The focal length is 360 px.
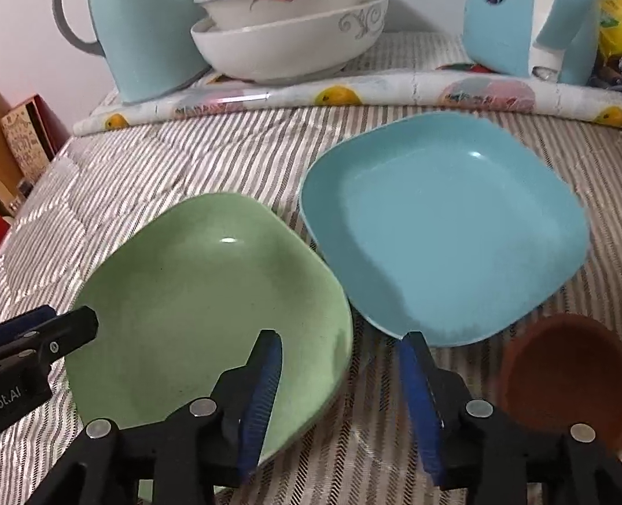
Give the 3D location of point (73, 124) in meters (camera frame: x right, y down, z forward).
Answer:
(-0.497, -0.260, 0.581)

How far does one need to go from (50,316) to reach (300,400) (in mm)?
156

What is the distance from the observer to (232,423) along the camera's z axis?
0.07 metres

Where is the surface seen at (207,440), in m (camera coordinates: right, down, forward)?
(-0.025, 0.043, 0.072)

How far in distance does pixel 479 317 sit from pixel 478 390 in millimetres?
36

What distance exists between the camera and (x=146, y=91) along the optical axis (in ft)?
1.16

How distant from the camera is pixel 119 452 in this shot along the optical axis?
0.212ft

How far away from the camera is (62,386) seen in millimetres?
182

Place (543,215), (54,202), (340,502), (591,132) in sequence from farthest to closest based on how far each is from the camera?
1. (54,202)
2. (591,132)
3. (543,215)
4. (340,502)

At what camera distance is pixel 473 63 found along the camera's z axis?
11.86 inches

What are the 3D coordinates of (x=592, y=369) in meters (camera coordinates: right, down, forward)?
(0.127, 0.055, 0.119)

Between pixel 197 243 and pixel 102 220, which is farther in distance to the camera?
pixel 102 220

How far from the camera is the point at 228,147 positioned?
27.8 cm

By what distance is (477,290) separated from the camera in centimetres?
16.6

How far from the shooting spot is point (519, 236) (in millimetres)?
175

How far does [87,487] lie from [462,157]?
0.793 ft

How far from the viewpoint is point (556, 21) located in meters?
0.17

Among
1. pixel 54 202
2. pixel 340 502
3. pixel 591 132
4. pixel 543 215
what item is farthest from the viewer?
pixel 54 202

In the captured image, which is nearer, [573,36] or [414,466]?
[414,466]

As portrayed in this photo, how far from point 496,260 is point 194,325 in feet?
0.54

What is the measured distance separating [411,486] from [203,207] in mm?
177

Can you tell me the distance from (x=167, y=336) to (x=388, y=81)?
0.24 m

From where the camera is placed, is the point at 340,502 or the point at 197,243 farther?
the point at 197,243
